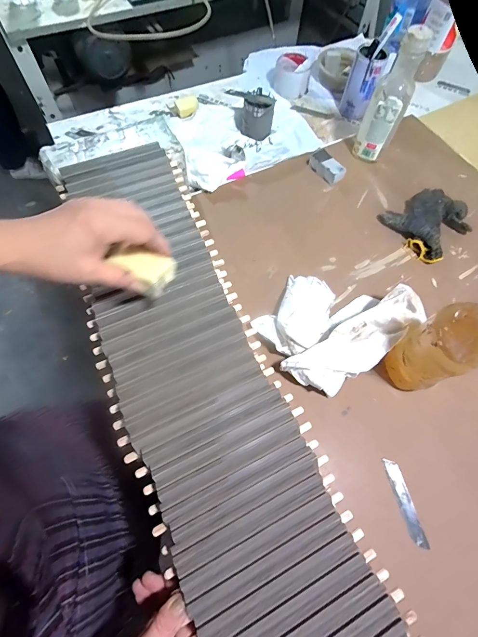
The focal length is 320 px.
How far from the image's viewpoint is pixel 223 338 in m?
0.37

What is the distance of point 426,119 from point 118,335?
0.82 m

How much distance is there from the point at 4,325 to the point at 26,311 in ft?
0.37

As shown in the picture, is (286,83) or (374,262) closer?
(374,262)

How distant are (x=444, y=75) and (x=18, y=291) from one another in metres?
1.81

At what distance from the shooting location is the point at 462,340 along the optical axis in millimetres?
323

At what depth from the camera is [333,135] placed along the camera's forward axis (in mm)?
722

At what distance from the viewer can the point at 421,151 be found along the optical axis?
676mm

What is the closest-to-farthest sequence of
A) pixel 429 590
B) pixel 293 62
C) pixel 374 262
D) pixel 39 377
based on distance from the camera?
pixel 429 590
pixel 374 262
pixel 293 62
pixel 39 377

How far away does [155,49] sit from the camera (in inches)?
50.64

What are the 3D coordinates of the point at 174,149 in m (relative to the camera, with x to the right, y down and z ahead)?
(-0.108, -0.283, 0.530)

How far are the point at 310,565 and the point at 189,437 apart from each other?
0.16 m

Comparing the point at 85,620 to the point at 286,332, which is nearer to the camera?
the point at 85,620

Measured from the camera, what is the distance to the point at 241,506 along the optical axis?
11.85 inches

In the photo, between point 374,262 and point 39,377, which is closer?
point 374,262

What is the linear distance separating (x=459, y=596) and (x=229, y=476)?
0.36 meters

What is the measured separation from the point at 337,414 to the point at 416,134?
2.064ft

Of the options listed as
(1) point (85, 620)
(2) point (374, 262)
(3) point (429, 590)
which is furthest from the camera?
(2) point (374, 262)

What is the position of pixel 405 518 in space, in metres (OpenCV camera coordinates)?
(0.204, 0.246, 0.390)

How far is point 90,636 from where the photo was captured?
0.30 meters

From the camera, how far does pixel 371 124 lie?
0.59 meters

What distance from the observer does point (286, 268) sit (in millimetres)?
536

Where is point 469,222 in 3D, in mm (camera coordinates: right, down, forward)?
(433, -180, 596)
